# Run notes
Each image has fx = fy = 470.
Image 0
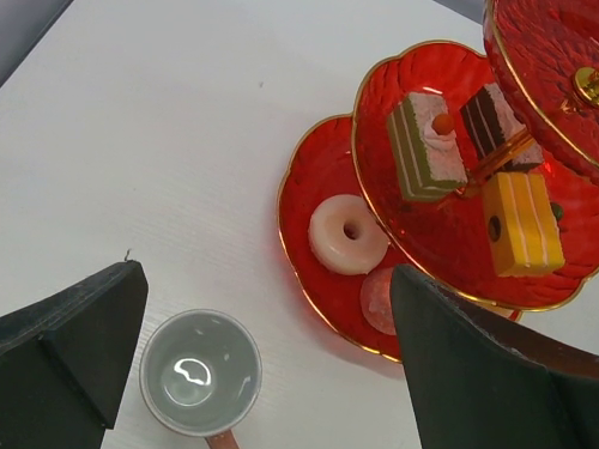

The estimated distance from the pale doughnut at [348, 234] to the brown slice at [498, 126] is 14.9 centimetres.
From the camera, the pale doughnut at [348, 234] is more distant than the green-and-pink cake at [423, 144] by 10.7 centimetres.
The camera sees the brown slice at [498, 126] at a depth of 31.0 centimetres.
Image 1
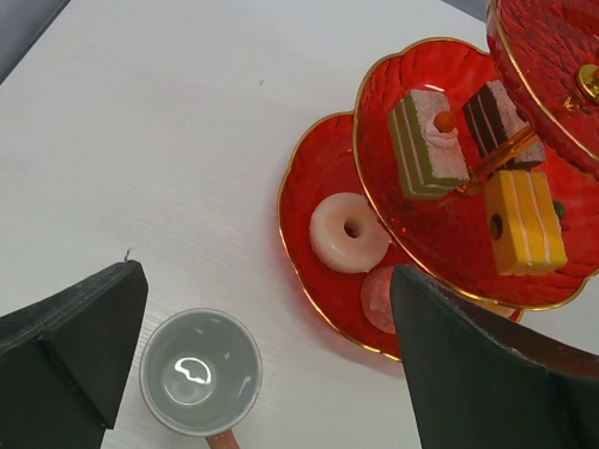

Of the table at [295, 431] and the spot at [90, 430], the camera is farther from the table at [295, 431].
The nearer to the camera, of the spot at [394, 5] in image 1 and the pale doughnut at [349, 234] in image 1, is the pale doughnut at [349, 234] in image 1.
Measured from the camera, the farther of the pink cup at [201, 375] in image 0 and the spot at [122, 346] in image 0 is the pink cup at [201, 375] in image 0.
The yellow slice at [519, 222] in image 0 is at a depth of 30.3 centimetres.
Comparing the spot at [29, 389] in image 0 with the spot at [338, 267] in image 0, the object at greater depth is the spot at [338, 267] in image 0.
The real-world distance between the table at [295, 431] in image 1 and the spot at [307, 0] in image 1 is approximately 43.5 centimetres.
